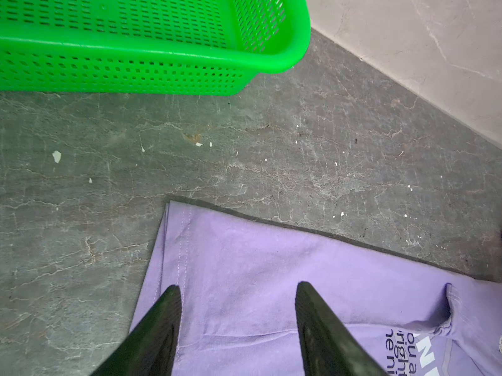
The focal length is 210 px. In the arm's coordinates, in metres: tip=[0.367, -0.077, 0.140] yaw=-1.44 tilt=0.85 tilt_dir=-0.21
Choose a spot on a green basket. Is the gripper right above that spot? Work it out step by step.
Green basket: pixel (127, 46)
Where the gripper would land: (192, 277)
Error right in the image ≈ -0.066 m
Error up in the image ≈ 0.140 m
Image right, in the arm's axes = (cos(yaw), sin(yaw)) = (cos(-1.44), sin(-1.44)) = (0.130, -0.991)
Image up, in the arm's axes = (-sin(yaw), cos(yaw)) = (0.991, 0.130)
Move = error right · image right + error up · image up = -0.066 · (0.130, -0.991) + 0.140 · (0.991, 0.130) = (0.130, 0.084) m
New position = tip + move = (0.367, -0.077) + (0.130, 0.084) = (0.497, 0.007) m
Length of the move = √(0.130² + 0.084²) = 0.155 m
Lined up (within 0.02 m)? 0.155 ≥ 0.02, so no
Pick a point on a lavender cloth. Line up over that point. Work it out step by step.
Lavender cloth: pixel (426, 317)
Where the gripper would land: (192, 277)
Error right in the image ≈ 0.345 m
Error up in the image ≈ -0.066 m
Image right, in the arm's axes = (cos(yaw), sin(yaw)) = (cos(-1.44), sin(-1.44)) = (0.130, -0.991)
Image up, in the arm's axes = (-sin(yaw), cos(yaw)) = (0.991, 0.130)
Move = error right · image right + error up · image up = 0.345 · (0.130, -0.991) + (-0.066) · (0.991, 0.130) = (-0.021, -0.350) m
New position = tip + move = (0.367, -0.077) + (-0.021, -0.350) = (0.346, -0.427) m
Length of the move = √((-0.021)² + (-0.350)²) = 0.351 m
Lined up already (within 0.02 m)? 0.351 ≥ 0.02, so no
